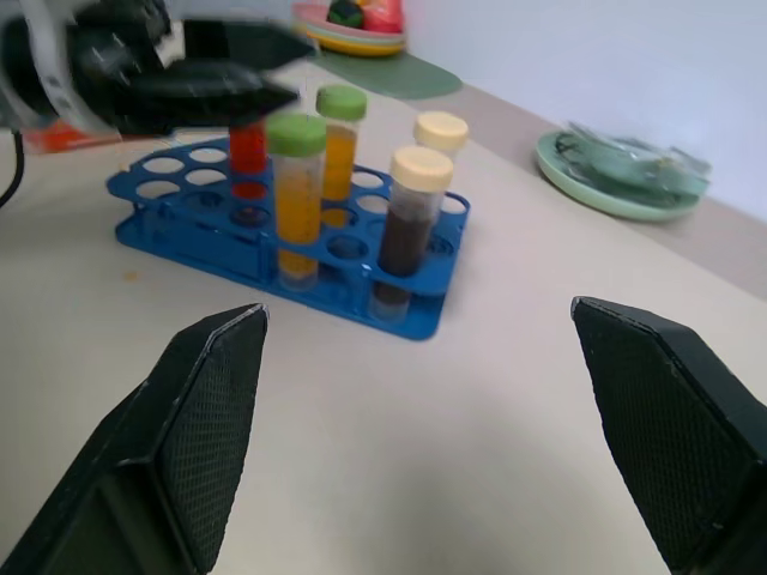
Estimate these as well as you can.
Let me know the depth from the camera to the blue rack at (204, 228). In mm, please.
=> 310 mm
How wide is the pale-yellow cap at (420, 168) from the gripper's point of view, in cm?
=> 3.1 cm
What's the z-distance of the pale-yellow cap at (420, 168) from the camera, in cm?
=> 23.3 cm
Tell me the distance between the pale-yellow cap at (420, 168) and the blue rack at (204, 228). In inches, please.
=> 6.2 in
